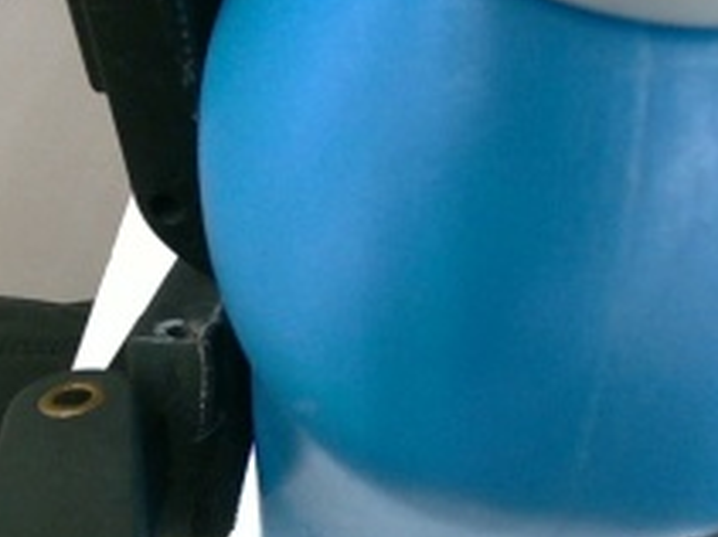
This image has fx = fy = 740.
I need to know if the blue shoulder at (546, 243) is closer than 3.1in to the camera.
yes
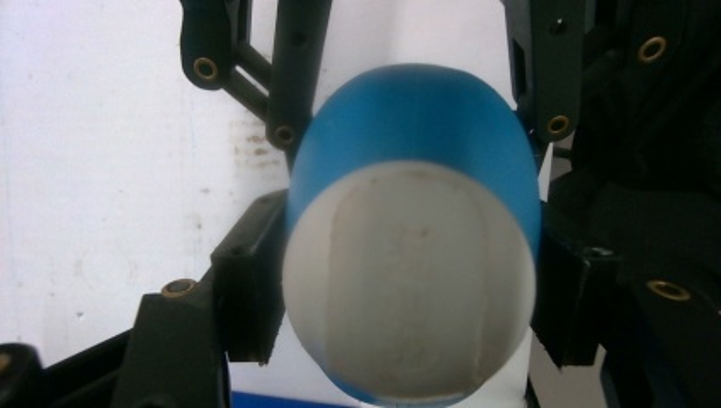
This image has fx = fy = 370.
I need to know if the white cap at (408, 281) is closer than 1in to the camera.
no
